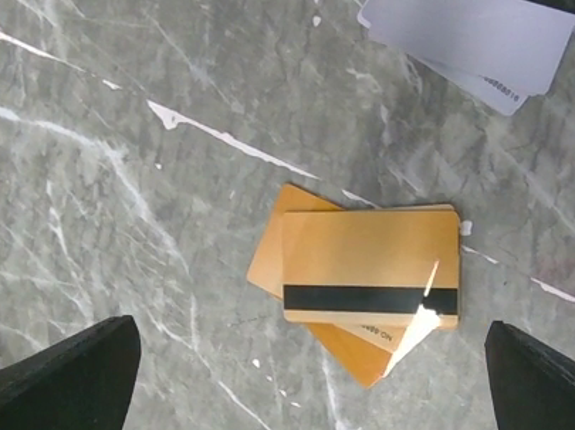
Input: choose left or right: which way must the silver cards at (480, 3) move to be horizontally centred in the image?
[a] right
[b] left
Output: b
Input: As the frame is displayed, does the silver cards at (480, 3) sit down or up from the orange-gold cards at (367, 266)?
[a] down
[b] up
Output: b
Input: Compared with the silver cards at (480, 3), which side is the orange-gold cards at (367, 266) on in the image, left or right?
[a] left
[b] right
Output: a
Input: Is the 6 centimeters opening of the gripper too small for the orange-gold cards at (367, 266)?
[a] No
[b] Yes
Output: b
